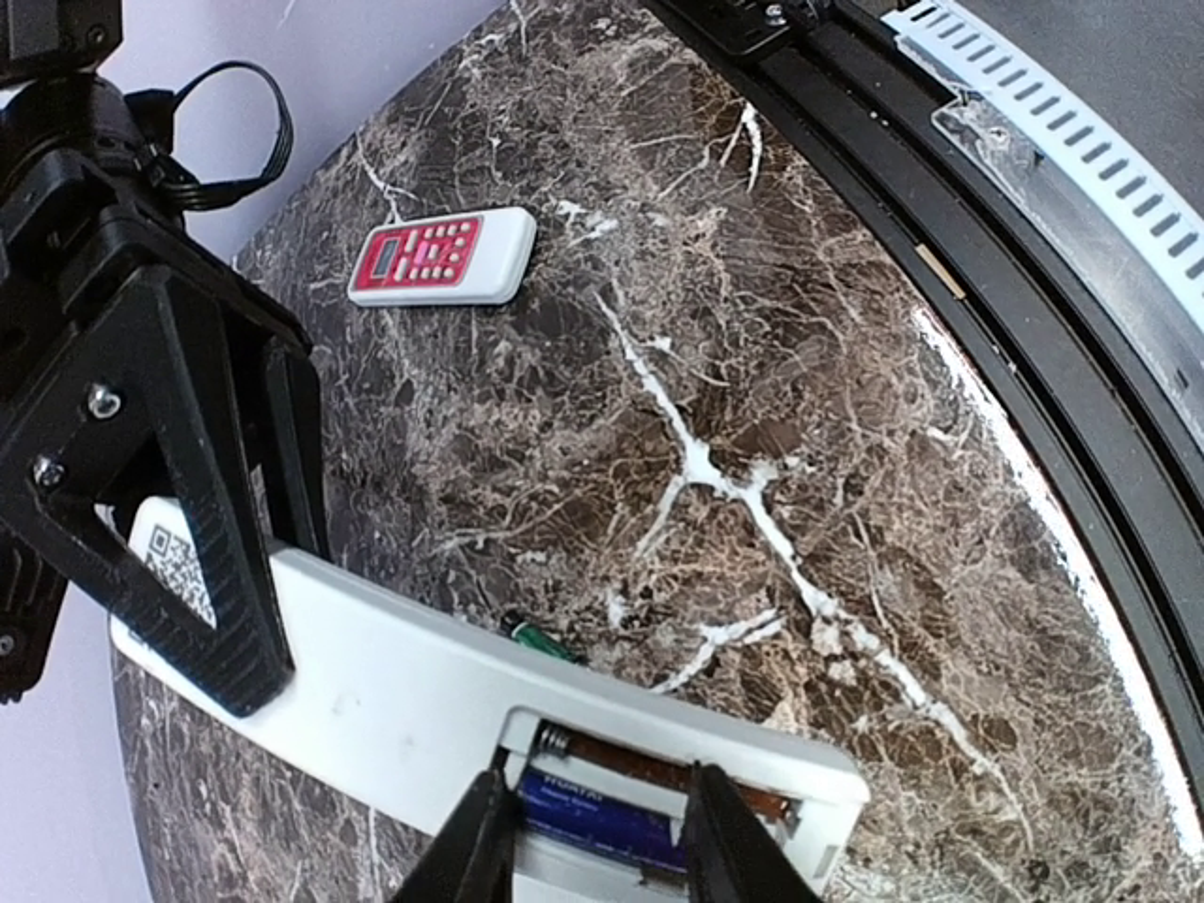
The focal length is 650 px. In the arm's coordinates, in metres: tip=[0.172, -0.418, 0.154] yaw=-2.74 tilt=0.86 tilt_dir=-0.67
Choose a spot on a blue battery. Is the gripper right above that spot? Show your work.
Blue battery: pixel (570, 813)
Where the gripper would land: (601, 795)
Gap right in the picture ≈ -0.005 m
Gap up in the picture ≈ -0.003 m
Picture right, in the arm's axes = (cos(yaw), sin(yaw)) = (cos(-2.74), sin(-2.74)) = (-0.920, -0.391)
Picture up, in the arm's axes = (-sin(yaw), cos(yaw)) = (0.391, -0.920)
Move = gap right * picture right + gap up * picture up = -0.005 * (-0.920, -0.391) + (-0.003) * (0.391, -0.920) = (0.003, 0.005) m
New position = tip + move = (0.172, -0.418) + (0.003, 0.005) = (0.175, -0.413) m
Distance to move = sqrt(0.003^2 + 0.005^2) = 0.006 m
Lined up (within 0.02 m)? 0.006 < 0.02, so yes
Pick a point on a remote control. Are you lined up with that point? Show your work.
Remote control: pixel (461, 258)
Where the gripper would land: (601, 795)
Gap right in the picture ≈ -0.148 m
Gap up in the picture ≈ 0.226 m
Picture right, in the arm's axes = (cos(yaw), sin(yaw)) = (cos(-2.74), sin(-2.74)) = (-0.920, -0.391)
Picture up, in the arm's axes = (-sin(yaw), cos(yaw)) = (0.391, -0.920)
Move = gap right * picture right + gap up * picture up = -0.148 * (-0.920, -0.391) + 0.226 * (0.391, -0.920) = (0.225, -0.150) m
New position = tip + move = (0.172, -0.418) + (0.225, -0.150) = (0.397, -0.568) m
Distance to move = sqrt(0.225^2 + (-0.150)^2) = 0.270 m
Lined up (within 0.02 m)? 0.270 >= 0.02, so no
